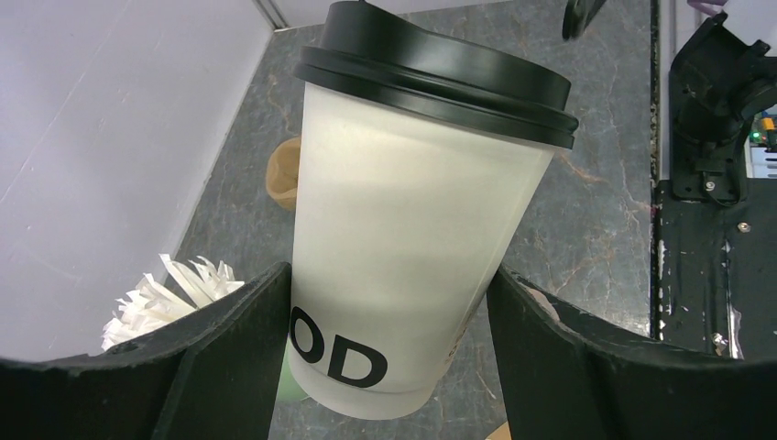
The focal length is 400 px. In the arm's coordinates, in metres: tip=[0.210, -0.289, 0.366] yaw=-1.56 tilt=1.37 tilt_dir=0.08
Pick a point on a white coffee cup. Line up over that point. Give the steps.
White coffee cup: at (416, 187)
Going straight down, the gripper lands at: (389, 270)
Error right in the image ≈ 0.027 m
Error up in the image ≈ 0.000 m
Image right, in the arm's axes = (cos(yaw), sin(yaw)) = (cos(-1.56), sin(-1.56)) = (0.011, -1.000)
Image up, in the arm's axes = (-sin(yaw), cos(yaw)) = (1.000, 0.011)
Move = error right × image right + error up × image up = 0.027 × (0.011, -1.000) + 0.000 × (1.000, 0.011) = (0.000, -0.027) m
Goal = tip + move = (0.210, -0.289) + (0.000, -0.027) = (0.210, -0.316) m
Distance to move = √(0.000² + (-0.027)²) = 0.027 m
Lined up already (within 0.02 m)? 0.027 ≥ 0.02, so no
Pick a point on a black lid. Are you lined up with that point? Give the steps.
Black lid: at (395, 64)
Going straight down, the gripper lands at: (389, 270)
Error right in the image ≈ 0.029 m
Error up in the image ≈ 0.021 m
Image right, in the arm's axes = (cos(yaw), sin(yaw)) = (cos(-1.56), sin(-1.56)) = (0.011, -1.000)
Image up, in the arm's axes = (-sin(yaw), cos(yaw)) = (1.000, 0.011)
Move = error right × image right + error up × image up = 0.029 × (0.011, -1.000) + 0.021 × (1.000, 0.011) = (0.021, -0.029) m
Goal = tip + move = (0.210, -0.289) + (0.021, -0.029) = (0.231, -0.318) m
Distance to move = √(0.021² + (-0.029)²) = 0.036 m
Lined up (within 0.02 m)? 0.036 ≥ 0.02, so no
